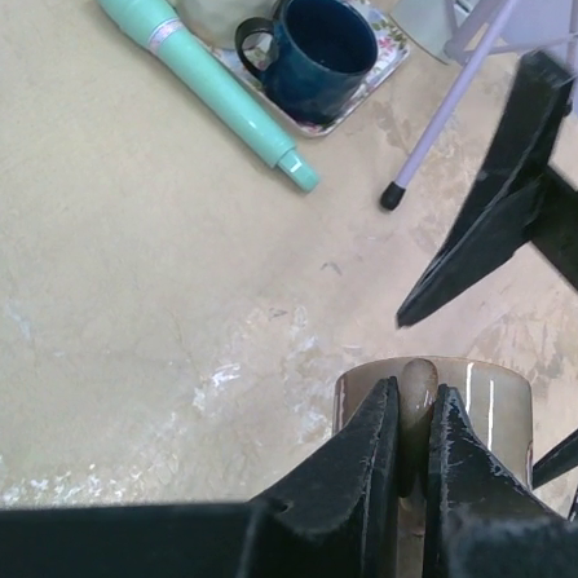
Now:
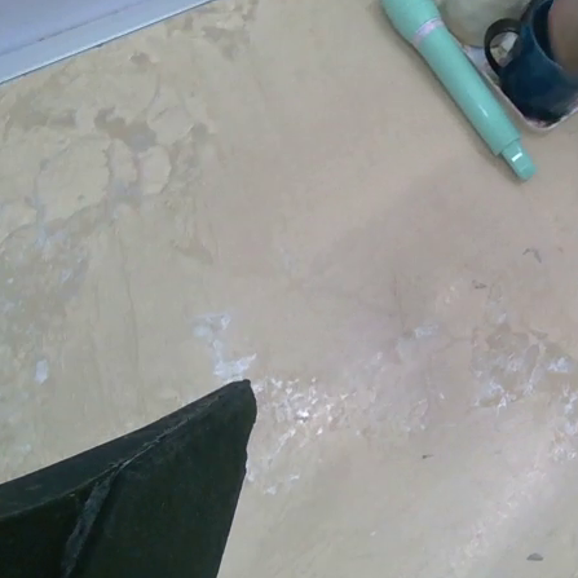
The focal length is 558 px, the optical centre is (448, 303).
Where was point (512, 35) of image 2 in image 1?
[267, 36]
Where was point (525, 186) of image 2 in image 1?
[310, 197]
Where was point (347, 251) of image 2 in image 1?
[108, 303]
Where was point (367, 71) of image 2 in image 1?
[97, 85]
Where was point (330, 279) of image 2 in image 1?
[92, 341]
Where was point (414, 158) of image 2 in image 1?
[176, 181]
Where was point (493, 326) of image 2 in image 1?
[302, 353]
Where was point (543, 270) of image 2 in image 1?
[346, 283]
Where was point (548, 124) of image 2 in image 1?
[324, 128]
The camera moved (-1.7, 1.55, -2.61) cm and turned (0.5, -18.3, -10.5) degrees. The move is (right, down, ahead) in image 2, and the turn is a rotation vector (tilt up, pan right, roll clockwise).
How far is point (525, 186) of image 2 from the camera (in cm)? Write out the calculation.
Match in image 1: (310, 197)
Lens distortion: small
With the camera's turn undone = (310, 197) rotated by (-0.5, 18.3, 10.5) degrees = (511, 198)
Disparity in x = 511 − 525 = -14 px
Pixels from centre = 511 − 448 = 63 px
Depth = (focal length × move right − pixels from centre × move ahead) / disparity = (558 × (-1.7) − 63 × (-2.61)) / (-14) = (-948.6 − (-164.43)) / (-14) = -784.17 / (-14) = 56.0 cm
